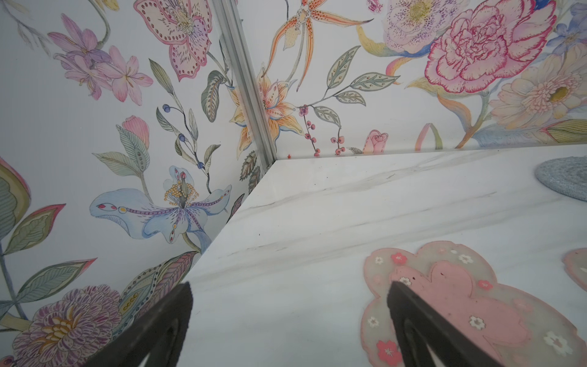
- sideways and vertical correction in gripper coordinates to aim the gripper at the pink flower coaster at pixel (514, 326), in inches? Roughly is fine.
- 7 inches to the right; 3 inches down.
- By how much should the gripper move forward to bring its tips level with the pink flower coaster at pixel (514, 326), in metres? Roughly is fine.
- 0.03 metres.
